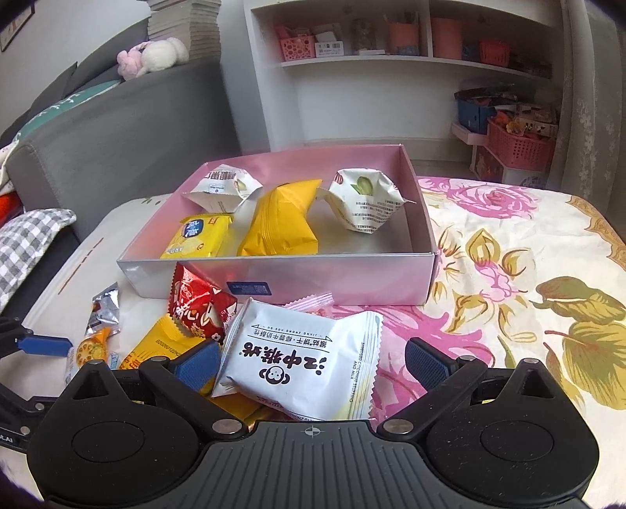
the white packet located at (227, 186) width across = 6.4cm
